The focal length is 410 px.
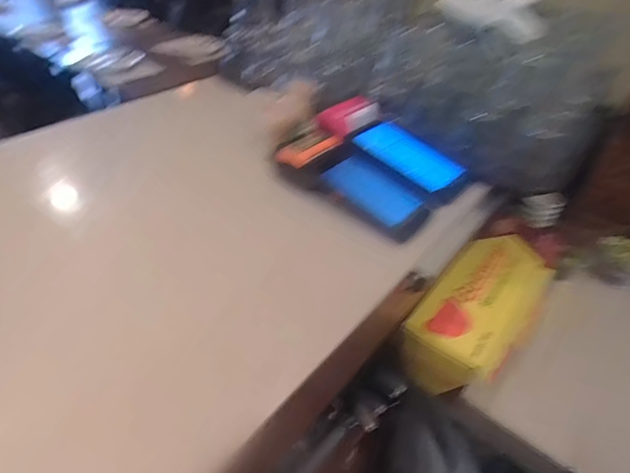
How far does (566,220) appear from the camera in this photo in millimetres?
810

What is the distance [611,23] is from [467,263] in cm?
36.2

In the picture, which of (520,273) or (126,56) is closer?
(520,273)

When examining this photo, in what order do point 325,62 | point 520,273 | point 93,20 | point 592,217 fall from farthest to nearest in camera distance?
1. point 93,20
2. point 592,217
3. point 325,62
4. point 520,273

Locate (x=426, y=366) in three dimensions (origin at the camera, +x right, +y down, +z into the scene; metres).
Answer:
(0.163, 0.190, 0.598)

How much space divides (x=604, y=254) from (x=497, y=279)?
0.905 ft

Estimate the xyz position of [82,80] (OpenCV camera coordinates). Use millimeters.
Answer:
(-1093, -735, 1925)

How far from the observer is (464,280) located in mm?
635

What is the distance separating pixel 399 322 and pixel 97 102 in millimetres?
2054

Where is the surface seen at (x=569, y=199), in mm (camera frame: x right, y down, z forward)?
(499, -73, 802)

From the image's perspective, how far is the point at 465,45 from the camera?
1.833 ft

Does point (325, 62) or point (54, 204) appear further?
point (325, 62)

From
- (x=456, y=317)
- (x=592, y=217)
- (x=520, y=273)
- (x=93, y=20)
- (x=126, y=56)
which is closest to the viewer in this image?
(x=456, y=317)

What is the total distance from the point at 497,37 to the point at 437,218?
25.1 centimetres

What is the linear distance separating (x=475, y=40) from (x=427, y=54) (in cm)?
9.6

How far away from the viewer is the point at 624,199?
0.77 metres

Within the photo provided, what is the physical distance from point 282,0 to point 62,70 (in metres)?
1.62

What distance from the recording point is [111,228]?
65.0 cm

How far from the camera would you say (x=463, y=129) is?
0.66 meters

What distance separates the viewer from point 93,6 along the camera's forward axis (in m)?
2.27

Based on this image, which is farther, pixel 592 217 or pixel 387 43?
pixel 592 217

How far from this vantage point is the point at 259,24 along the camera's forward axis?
80.5 cm

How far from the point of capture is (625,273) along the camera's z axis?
73.4cm
